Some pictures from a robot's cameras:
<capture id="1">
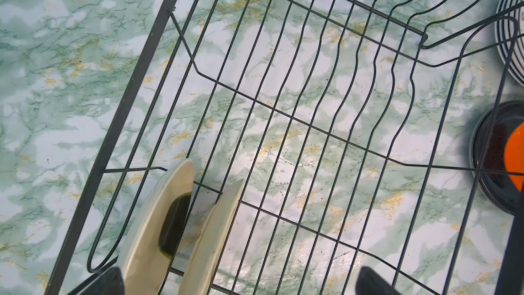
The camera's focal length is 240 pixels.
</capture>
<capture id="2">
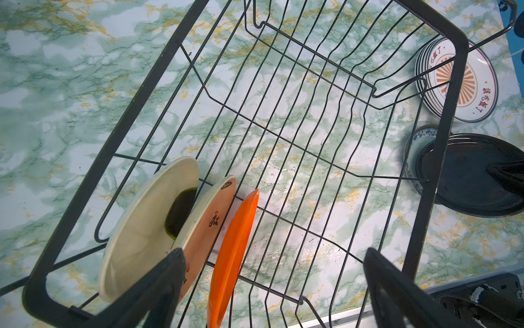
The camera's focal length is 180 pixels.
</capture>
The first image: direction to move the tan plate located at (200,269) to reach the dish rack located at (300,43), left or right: right
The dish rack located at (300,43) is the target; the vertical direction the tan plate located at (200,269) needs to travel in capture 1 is up.
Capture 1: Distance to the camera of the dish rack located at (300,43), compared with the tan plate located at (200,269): farther.
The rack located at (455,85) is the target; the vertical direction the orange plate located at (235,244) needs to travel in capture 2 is up.
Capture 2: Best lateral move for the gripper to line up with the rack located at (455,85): right.
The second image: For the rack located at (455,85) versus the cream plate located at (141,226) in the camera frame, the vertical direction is up.
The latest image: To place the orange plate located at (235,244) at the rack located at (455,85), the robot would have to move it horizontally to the right in the image.
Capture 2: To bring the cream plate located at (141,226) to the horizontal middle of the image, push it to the right.
